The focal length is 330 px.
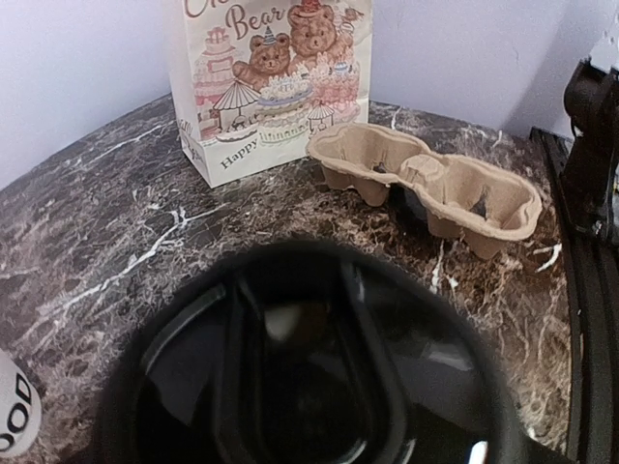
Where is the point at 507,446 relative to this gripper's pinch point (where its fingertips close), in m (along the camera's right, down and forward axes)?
(0.045, -0.005, -0.038)

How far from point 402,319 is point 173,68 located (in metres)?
0.310

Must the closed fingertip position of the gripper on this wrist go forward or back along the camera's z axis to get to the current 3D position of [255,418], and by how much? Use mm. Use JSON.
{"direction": "forward", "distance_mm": 63}

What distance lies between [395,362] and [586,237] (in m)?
0.257

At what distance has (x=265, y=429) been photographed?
0.491 ft

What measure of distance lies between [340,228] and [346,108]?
16.8 centimetres

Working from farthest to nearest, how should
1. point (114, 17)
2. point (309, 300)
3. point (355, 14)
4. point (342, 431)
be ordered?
point (114, 17) > point (355, 14) > point (309, 300) > point (342, 431)

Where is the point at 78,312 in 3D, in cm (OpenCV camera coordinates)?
(-16.9, 6.0, 20.9)

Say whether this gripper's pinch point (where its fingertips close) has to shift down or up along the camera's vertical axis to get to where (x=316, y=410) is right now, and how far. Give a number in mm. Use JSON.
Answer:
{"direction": "down", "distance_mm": 39}

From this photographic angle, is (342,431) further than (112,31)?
No

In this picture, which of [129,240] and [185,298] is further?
[129,240]

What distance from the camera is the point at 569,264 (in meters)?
0.227

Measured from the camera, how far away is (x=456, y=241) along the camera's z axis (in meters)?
0.257

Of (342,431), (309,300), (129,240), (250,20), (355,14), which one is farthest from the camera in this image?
(355,14)

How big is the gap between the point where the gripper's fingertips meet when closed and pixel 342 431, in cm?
7.5

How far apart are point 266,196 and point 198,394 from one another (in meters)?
0.194

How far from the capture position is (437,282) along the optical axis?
224 millimetres

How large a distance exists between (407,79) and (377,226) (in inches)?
15.97

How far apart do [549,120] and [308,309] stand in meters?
0.549

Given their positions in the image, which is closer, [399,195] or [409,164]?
[409,164]

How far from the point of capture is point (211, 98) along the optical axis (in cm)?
27.0

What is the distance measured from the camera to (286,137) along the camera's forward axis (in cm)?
34.3

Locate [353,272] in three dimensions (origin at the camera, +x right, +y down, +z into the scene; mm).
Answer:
(37, 27, 231)

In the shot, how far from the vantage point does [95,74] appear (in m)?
0.493

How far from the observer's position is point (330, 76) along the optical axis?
0.324m

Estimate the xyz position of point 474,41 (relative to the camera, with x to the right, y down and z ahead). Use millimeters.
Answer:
(290, -322, 439)

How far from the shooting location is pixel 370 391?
6.49 inches
